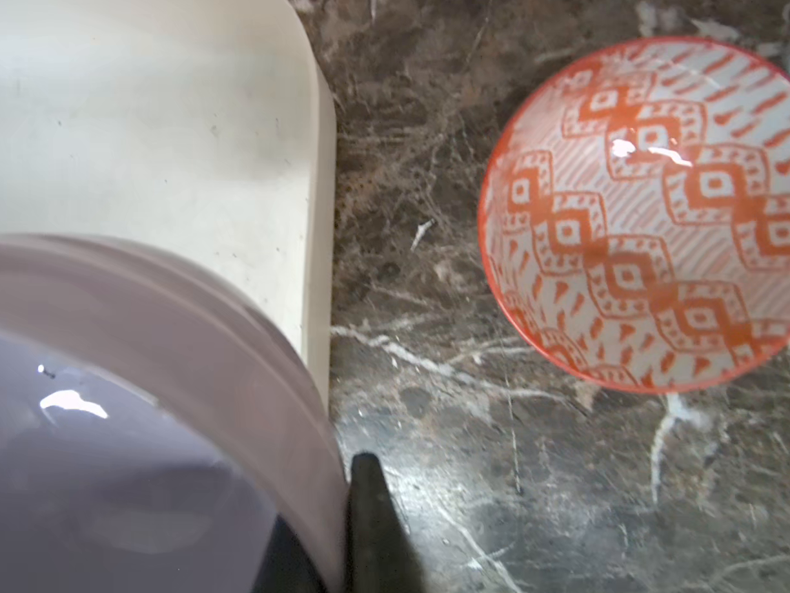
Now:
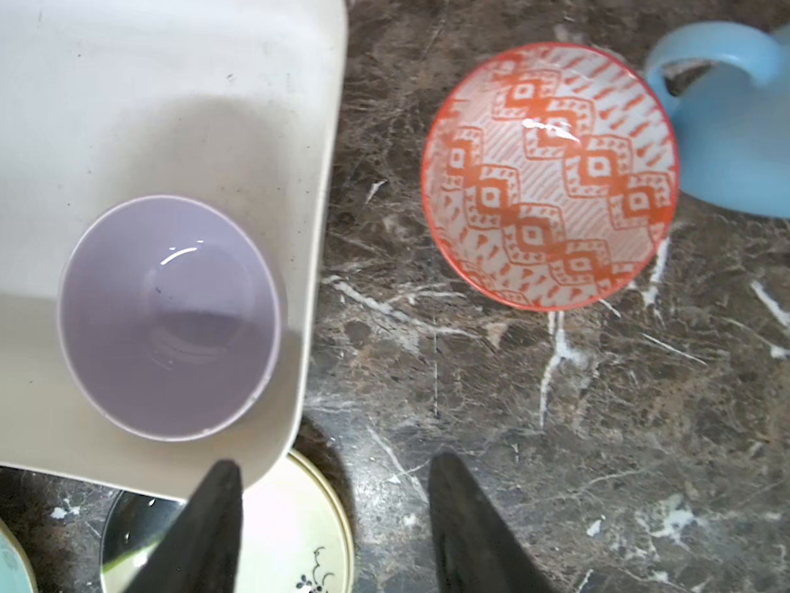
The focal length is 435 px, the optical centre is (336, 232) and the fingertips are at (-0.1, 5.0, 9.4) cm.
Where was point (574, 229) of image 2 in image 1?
[687, 267]
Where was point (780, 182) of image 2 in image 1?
out of view
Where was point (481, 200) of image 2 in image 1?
[556, 237]
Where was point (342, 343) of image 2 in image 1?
[398, 412]
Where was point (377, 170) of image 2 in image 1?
[421, 210]
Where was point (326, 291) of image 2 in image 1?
[374, 354]
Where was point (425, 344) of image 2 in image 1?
[498, 410]
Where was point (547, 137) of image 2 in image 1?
[642, 154]
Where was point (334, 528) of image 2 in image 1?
out of view
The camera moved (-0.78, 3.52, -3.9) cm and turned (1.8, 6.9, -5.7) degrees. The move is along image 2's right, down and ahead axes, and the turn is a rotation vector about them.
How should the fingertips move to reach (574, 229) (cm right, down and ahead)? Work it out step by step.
Match in image 1: (687, 267)
Lens distortion: small
Without the rotation = (687, 267) rotated by (-1.8, -6.9, 5.7) degrees = (604, 307)
Shift in y = 307 - 229 = 78 px
Pixels from centre = 307 - 232 = 75 px
Depth = (focal length * move down - pixels from centre * move ahead) / shift = (435 * 3.52 - 75 * (-3.9)) / 78 = (1531.2 - (-292.5)) / 78 = 1823.7 / 78 = 23.4 cm
Right of the camera = (x - centre x) * depth / focal length = (574 - 336) * 23.4 / 435 = 12.8 cm
Down from the camera = (y - centre y) * depth / focal length = (229 - 232) * 23.4 / 435 = -0.2 cm
Offset = (right, down, depth) - fingertips = (12.8, -0.2, 23.4) - (-0.1, 5.0, 9.4) = (12.9, -5.2, 14.0) cm
Is that point where the fingertips would close? no
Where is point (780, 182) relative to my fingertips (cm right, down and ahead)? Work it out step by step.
Match in image 1: out of view, so can't triangulate
Depth by eye: about 17.3 cm
Right of the camera = (x - centre x) * depth / focal length = (780 - 336) * 17.3 / 435 = 17.7 cm
Down from the camera = (y - centre y) * depth / focal length = (182 - 232) * 17.3 / 435 = -2.0 cm
Offset = (right, down, depth) - fingertips = (17.7, -2.0, 17.3) - (-0.1, 5.0, 9.4) = (17.8, -7.0, 7.9) cm
Is that point where the fingertips would close? no
